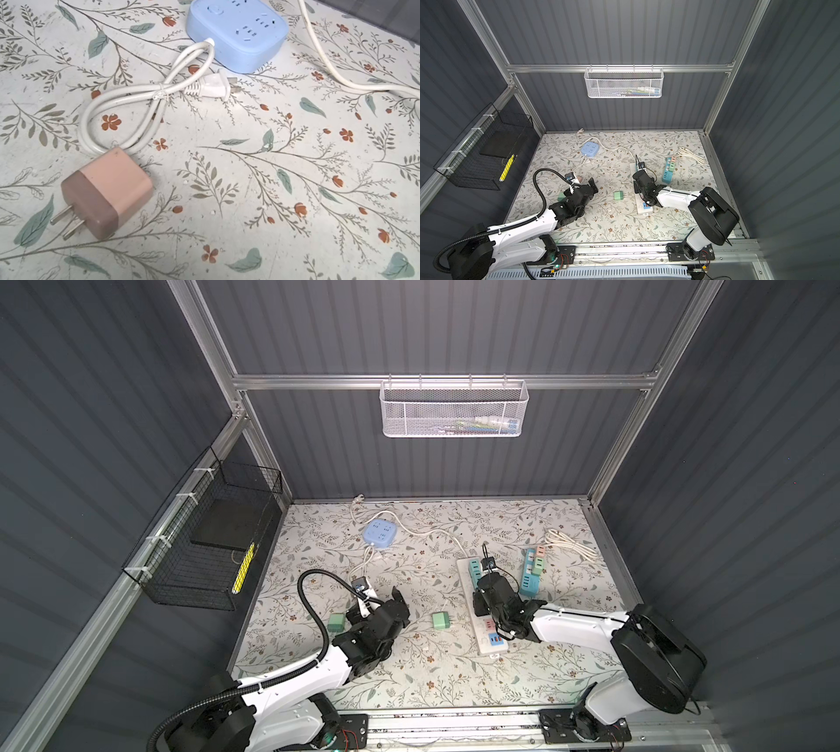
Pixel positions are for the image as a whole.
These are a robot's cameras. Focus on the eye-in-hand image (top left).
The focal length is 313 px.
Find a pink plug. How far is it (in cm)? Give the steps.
Pixel: (109, 193)
Edges: (74, 172), (122, 224)
Size in pixels = √((122 - 74)² + (224 - 172)²) = 71 px
Actual size ≈ 4.5 cm
Distance = focal length · actual size / size in pixels = 313 · 4.5 / 71 = 19.8 cm
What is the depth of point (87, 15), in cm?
33.0
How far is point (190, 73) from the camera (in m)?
0.323
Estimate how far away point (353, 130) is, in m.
0.336
